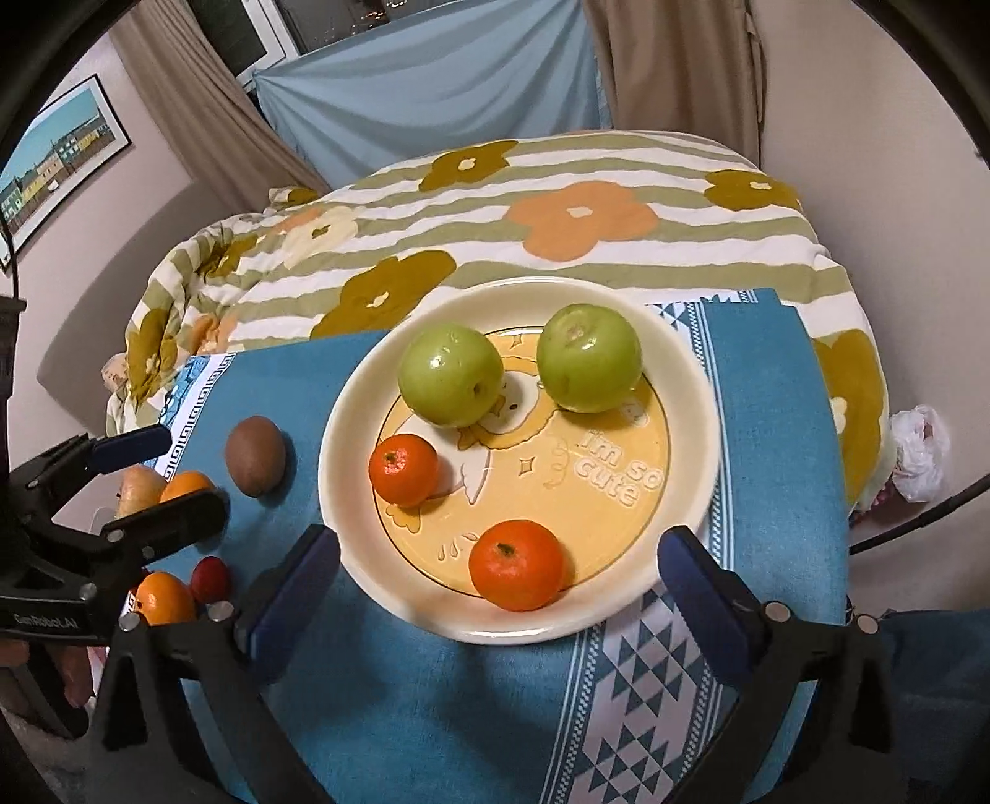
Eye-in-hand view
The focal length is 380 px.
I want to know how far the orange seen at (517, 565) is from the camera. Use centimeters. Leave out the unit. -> 13.7
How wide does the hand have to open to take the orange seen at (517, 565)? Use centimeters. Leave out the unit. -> 3.9
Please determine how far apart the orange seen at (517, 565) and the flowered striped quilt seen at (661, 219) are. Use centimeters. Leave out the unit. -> 67.1
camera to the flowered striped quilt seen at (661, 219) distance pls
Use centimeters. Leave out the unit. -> 56.8
